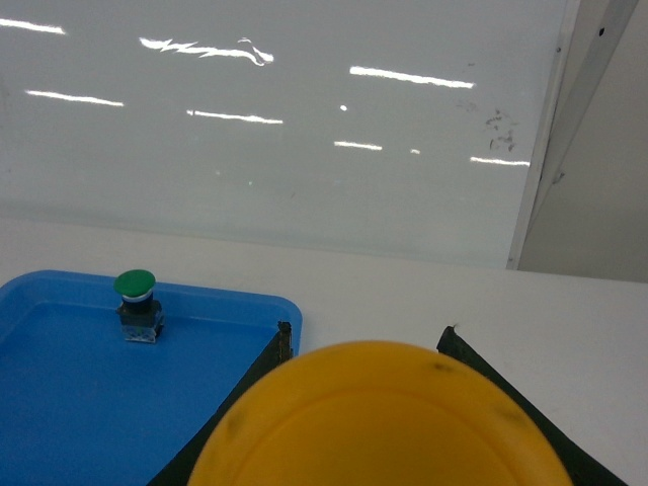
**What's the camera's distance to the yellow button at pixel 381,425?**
In this image, the depth of the yellow button at pixel 381,425 is roughly 0.069 m.

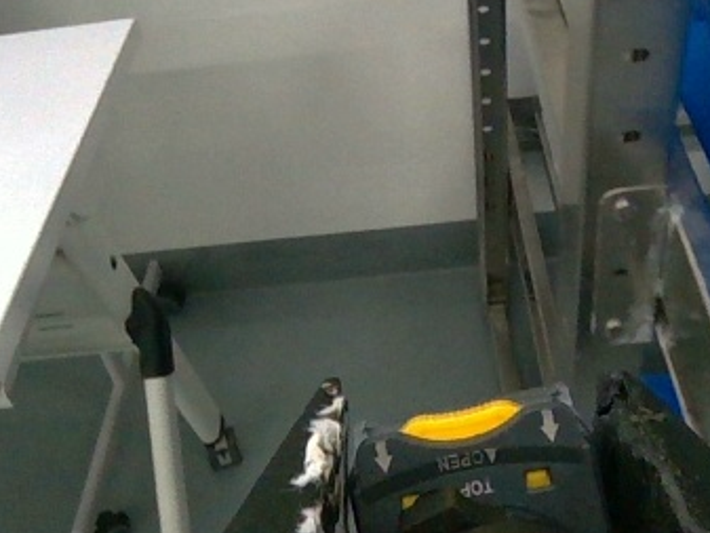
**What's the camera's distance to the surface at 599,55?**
In this image, the depth of the surface at 599,55 is roughly 0.422 m.

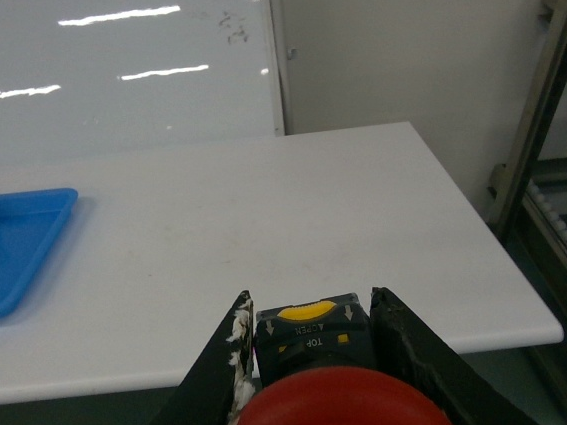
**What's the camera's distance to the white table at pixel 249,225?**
In this image, the depth of the white table at pixel 249,225 is roughly 0.599 m.

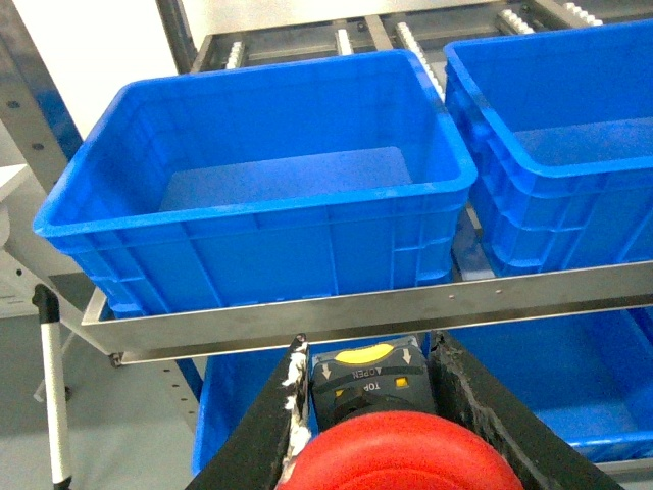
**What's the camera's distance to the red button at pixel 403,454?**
In this image, the depth of the red button at pixel 403,454 is roughly 0.064 m.

